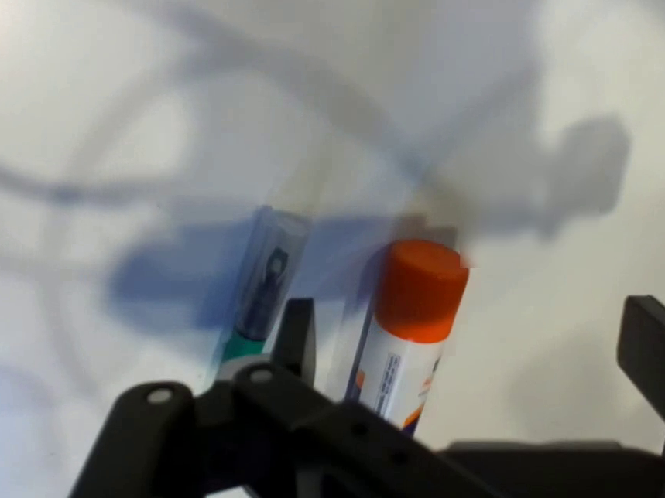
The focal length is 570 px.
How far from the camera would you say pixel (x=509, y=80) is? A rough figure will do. 18 cm
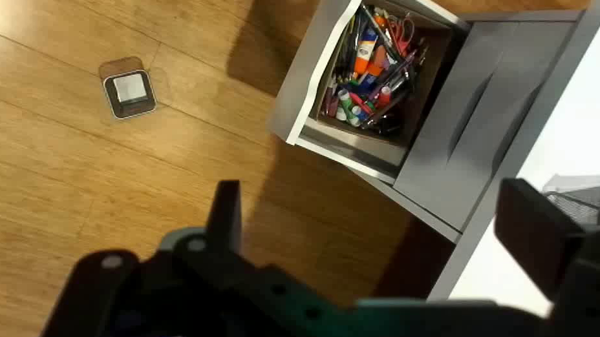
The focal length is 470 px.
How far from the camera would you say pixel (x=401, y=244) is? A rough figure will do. 153 cm
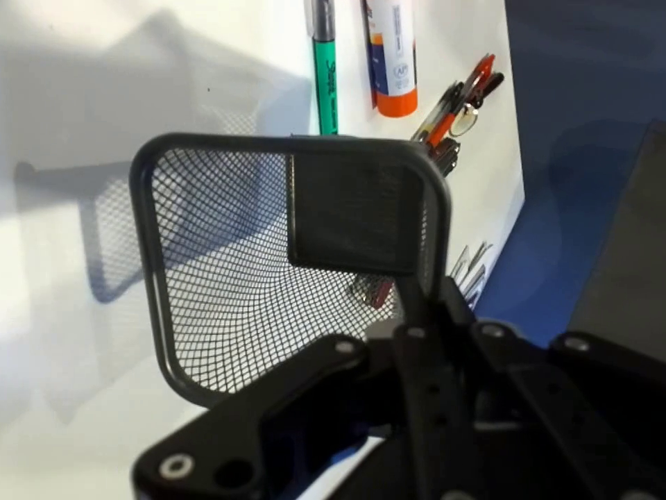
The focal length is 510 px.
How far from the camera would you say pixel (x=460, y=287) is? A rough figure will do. 69 cm
